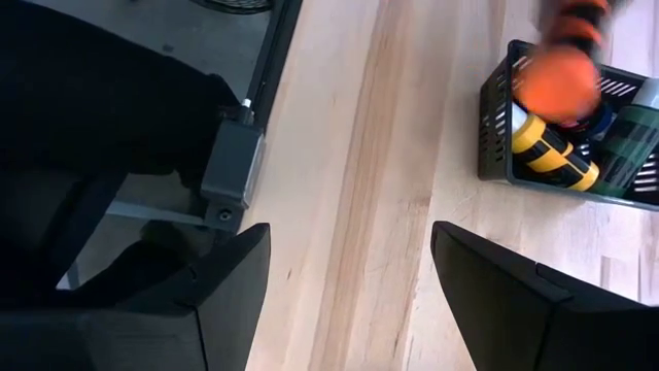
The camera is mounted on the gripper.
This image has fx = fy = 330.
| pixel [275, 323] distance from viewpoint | 232 millimeters |
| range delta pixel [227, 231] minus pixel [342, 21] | -47 millimeters |
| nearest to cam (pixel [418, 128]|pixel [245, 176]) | Pixel [245, 176] |
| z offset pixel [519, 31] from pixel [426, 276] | 59 millimeters |
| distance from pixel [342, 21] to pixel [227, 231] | 194 millimeters |
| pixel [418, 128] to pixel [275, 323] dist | 188 millimeters |
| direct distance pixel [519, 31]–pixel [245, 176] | 303 millimeters |
